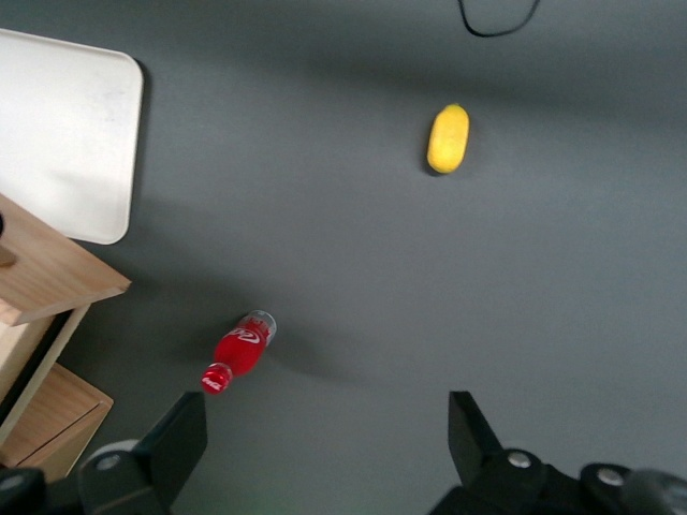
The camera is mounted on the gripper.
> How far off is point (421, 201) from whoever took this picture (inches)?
23.2 inches
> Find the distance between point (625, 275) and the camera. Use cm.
59.8 centimeters
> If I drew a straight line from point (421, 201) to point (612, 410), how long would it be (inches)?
17.3 inches
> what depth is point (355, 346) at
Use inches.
24.7 inches
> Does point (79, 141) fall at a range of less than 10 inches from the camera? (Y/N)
N
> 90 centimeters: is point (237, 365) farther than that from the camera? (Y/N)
N
